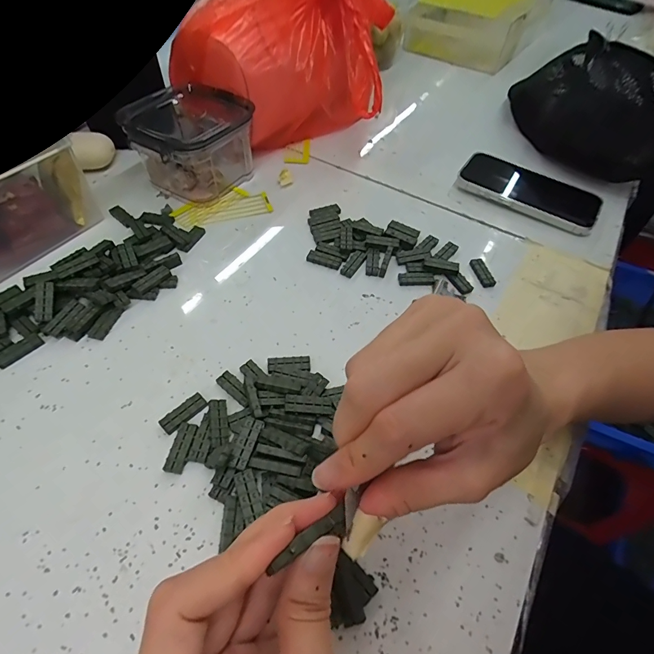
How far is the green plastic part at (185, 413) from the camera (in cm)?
26.6
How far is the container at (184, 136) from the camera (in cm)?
39.8
